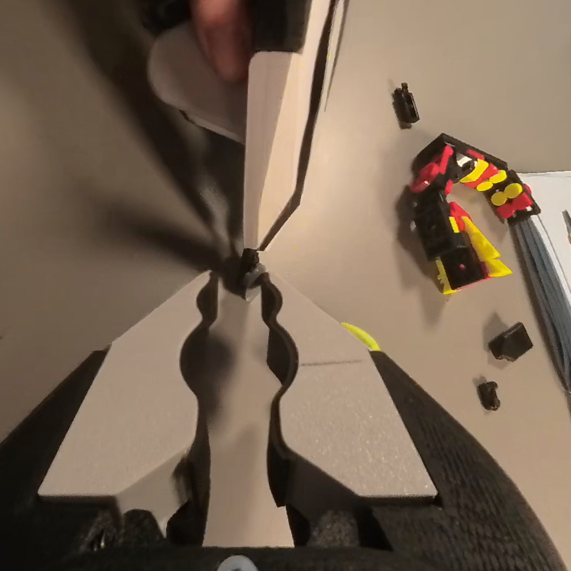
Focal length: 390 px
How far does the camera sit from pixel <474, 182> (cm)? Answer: 23.9 centimeters from the camera.
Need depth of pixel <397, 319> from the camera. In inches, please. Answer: The depth is 7.7 inches.
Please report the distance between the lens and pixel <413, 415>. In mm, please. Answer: Looks like 80 millimeters.
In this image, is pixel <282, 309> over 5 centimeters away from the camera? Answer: yes
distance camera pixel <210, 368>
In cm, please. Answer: 14.5 centimeters, roughly.
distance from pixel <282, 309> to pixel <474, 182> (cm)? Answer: They're about 17.8 centimeters apart.
